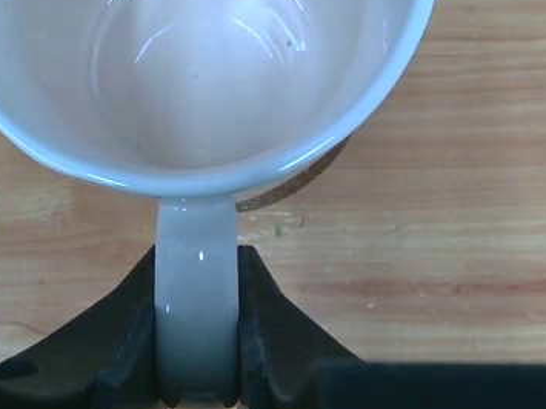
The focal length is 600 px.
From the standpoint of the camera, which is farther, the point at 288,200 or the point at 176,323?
the point at 288,200

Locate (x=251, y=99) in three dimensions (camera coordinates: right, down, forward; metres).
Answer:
(-0.005, -0.024, 0.136)

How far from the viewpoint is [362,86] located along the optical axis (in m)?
0.10

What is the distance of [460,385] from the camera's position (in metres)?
0.03

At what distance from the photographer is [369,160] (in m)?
0.23

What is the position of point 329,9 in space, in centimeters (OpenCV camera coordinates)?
(1.2, -4.2, 12.9)

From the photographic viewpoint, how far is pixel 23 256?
0.20 meters

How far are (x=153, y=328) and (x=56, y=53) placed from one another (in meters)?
0.07

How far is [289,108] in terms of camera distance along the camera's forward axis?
0.13 meters

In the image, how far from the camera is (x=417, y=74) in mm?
238

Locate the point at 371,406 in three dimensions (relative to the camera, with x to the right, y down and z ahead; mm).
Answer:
(5, 11, 33)

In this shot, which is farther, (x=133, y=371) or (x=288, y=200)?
(x=288, y=200)

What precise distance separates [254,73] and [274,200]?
0.287 feet

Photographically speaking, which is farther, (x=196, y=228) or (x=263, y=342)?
(x=196, y=228)

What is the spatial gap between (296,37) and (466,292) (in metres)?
0.14

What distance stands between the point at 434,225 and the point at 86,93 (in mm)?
147

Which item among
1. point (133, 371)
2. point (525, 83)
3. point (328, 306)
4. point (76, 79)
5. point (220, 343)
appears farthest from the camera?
point (525, 83)

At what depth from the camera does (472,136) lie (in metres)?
0.24

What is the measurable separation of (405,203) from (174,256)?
141 millimetres

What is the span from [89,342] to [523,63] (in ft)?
0.72

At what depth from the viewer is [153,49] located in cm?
13.6

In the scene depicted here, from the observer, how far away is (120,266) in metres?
0.21

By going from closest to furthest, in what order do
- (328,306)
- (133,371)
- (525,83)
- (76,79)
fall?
1. (133,371)
2. (76,79)
3. (328,306)
4. (525,83)
